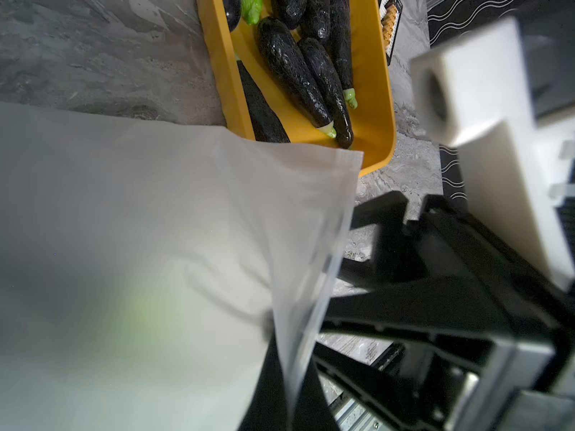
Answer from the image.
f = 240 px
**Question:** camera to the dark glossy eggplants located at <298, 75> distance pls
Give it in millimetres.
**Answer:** ~276mm

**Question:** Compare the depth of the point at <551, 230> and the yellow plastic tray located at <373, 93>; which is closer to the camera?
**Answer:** the point at <551, 230>

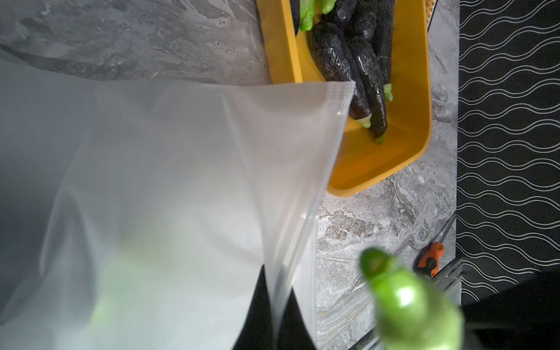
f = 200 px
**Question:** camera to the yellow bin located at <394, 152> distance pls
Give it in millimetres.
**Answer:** ~296mm

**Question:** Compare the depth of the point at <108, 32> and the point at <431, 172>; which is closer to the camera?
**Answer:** the point at <108, 32>

